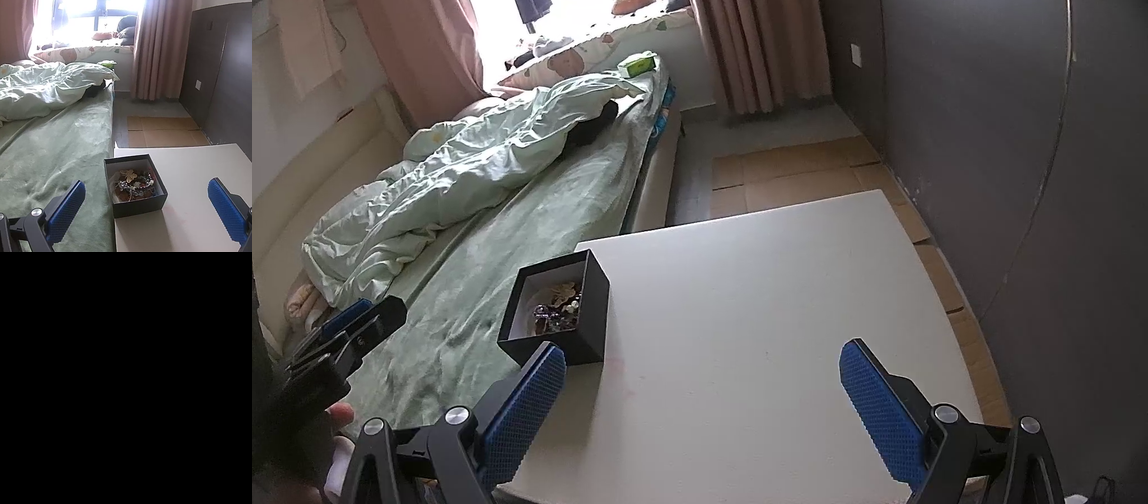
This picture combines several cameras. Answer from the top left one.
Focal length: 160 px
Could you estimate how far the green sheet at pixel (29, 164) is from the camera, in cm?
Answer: approx. 37.8 cm
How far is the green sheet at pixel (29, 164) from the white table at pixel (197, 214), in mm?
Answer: approx. 458 mm
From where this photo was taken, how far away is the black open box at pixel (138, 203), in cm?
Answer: approx. 25.1 cm
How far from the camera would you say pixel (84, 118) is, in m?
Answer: approx. 0.610 m
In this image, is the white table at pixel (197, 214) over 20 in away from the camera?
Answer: no
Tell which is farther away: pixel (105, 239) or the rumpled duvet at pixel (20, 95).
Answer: the rumpled duvet at pixel (20, 95)
